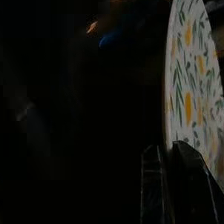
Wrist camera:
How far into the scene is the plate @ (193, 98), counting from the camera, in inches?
I'd estimate 6.2 inches.
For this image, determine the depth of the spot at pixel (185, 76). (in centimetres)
Roughly 14.8 centimetres from the viewpoint.
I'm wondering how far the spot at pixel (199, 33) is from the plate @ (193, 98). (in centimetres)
Around 4.6 centimetres.
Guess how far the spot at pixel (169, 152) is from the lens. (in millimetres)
Around 99 millimetres.
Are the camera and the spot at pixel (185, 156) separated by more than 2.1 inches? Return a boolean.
True
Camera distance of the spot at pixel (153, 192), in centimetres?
Estimated at 7.8 centimetres.
